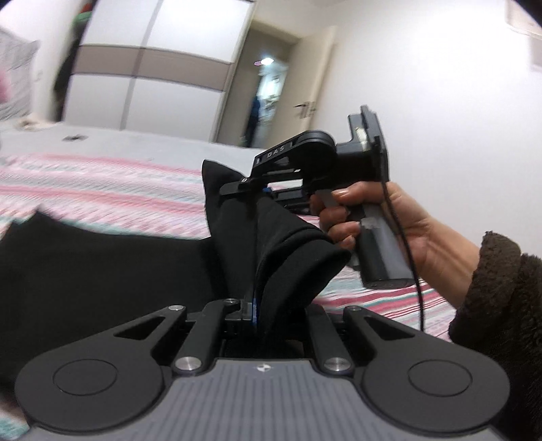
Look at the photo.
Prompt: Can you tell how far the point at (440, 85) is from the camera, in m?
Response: 1.129 meters

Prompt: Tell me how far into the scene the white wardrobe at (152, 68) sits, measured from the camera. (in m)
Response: 1.790 meters

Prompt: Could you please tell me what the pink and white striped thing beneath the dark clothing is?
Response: It is a striped bedspread.

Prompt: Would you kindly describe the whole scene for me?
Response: This is a bright bedroom with a bed covered in a striped, patterned spread, and a dark garment is laid out on it. A person's hand, with a fuzzy brown sleeve, comes in from the right holding a black handheld device, and black gripper fingers are in the foreground. In the blurry background there are white wardrobe-like panels, an open doorway and pale walls.

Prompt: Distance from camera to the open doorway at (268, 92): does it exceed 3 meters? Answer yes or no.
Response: Yes

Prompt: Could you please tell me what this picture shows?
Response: A hand holds a black device by its grip over a bed with a striped cover, where a dark piece of clothing is lying, with black gripper fingers in the foreground.

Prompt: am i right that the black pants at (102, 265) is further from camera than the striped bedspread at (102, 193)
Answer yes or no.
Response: No

